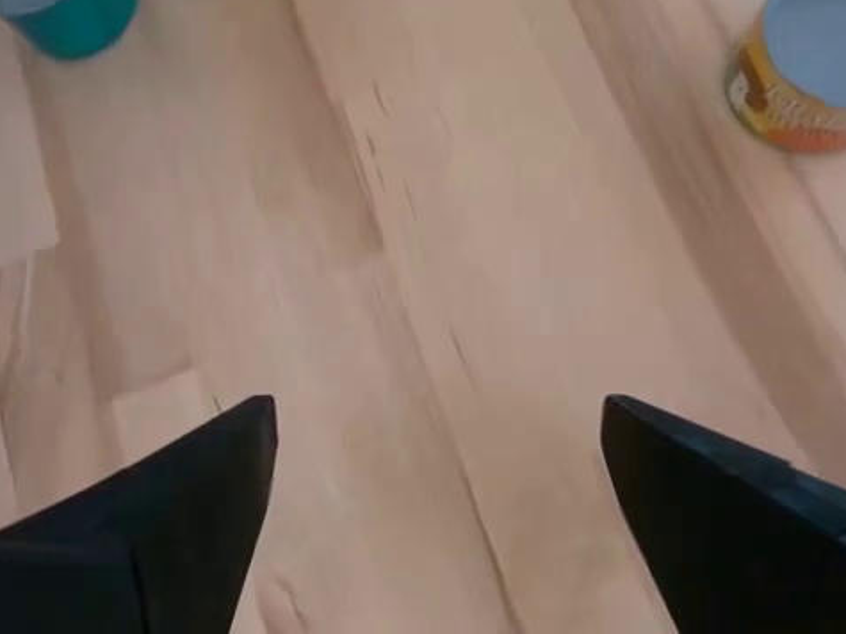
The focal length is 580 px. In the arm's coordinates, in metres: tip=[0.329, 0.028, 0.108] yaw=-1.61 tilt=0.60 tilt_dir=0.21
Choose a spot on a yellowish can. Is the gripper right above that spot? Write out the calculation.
Yellowish can: at (843, 65)
Going straight down, the gripper lands at: (469, 433)
Gap right in the image ≈ 0.135 m
Gap up in the image ≈ 0.127 m
Image right, in the arm's axes = (cos(yaw), sin(yaw)) = (cos(-1.61), sin(-1.61)) = (-0.039, -0.999)
Image up, in the arm's axes = (-sin(yaw), cos(yaw)) = (0.999, -0.039)
Move = gap right × image right + gap up × image up = 0.135 × (-0.039, -0.999) + 0.127 × (0.999, -0.039) = (0.122, -0.140) m
New position = tip + move = (0.329, 0.028) + (0.122, -0.140) = (0.451, -0.112) m
Length of the move = √(0.122² + (-0.140)²) = 0.186 m
Lined up (within 0.02 m)? 0.186 ≥ 0.02, so no
